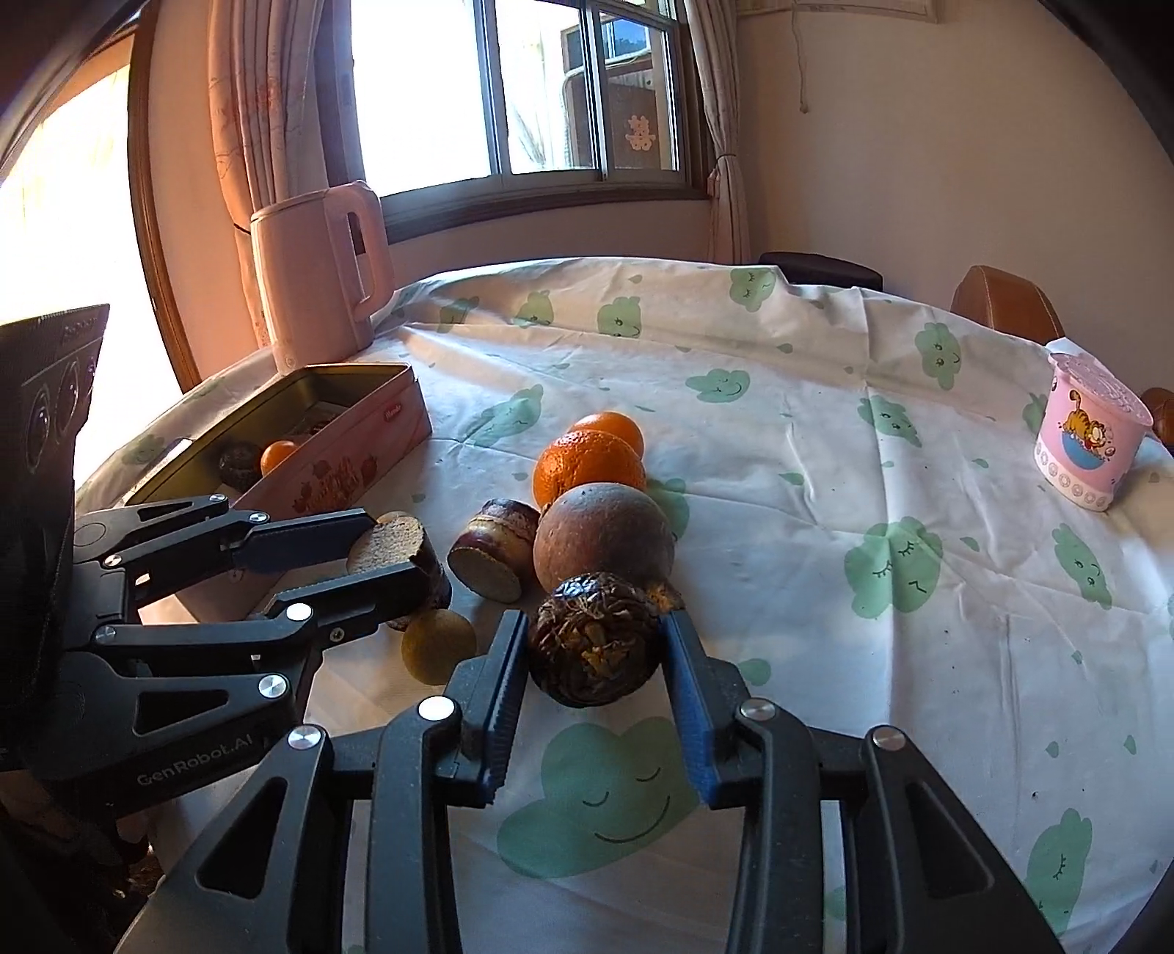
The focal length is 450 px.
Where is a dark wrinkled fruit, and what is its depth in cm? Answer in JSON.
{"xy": [591, 639], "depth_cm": 9.8}
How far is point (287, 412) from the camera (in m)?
0.309
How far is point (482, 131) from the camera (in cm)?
110.2
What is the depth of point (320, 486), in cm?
20.8
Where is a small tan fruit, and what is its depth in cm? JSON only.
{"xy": [439, 644], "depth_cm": 13.7}
